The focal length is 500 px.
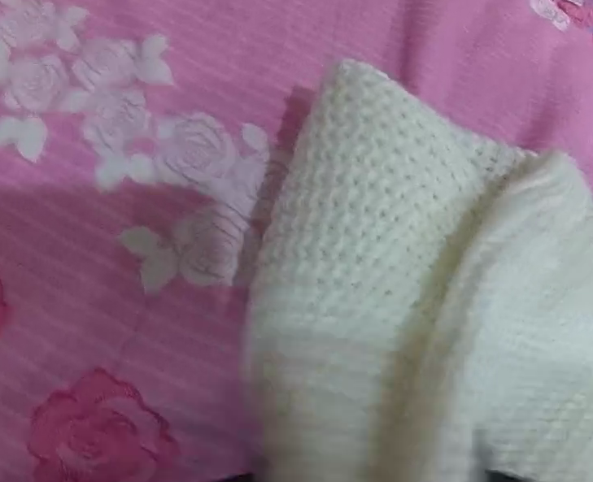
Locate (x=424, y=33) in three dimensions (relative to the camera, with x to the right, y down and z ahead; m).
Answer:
(0.052, -0.092, 0.200)

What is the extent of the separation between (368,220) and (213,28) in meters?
0.095

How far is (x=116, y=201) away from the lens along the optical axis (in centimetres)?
13.2

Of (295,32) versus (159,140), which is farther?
(295,32)

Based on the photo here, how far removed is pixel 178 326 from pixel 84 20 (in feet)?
0.365

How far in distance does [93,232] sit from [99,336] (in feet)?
0.092

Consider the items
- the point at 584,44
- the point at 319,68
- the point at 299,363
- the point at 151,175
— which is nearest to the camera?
the point at 299,363

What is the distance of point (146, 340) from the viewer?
0.121 m

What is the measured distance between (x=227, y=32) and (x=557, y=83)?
0.169m

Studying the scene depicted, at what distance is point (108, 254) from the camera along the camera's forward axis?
12.6 cm

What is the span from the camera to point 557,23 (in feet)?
0.837

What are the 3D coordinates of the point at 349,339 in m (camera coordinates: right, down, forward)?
(0.012, 0.023, 0.113)

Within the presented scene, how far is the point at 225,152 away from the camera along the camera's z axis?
148 mm

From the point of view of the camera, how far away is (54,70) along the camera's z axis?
0.461 feet

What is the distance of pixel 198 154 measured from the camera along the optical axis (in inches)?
5.69

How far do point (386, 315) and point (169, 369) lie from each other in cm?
5.6

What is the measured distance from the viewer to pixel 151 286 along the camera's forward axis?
0.415ft

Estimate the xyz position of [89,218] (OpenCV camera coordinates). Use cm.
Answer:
(-5.6, -0.7, 12.8)

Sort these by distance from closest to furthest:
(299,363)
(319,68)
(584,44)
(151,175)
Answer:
1. (299,363)
2. (151,175)
3. (319,68)
4. (584,44)

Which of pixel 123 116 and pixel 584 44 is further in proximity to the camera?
pixel 584 44

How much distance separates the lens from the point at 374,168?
0.418 ft

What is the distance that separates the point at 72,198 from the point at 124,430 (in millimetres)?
63

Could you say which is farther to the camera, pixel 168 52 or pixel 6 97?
pixel 168 52
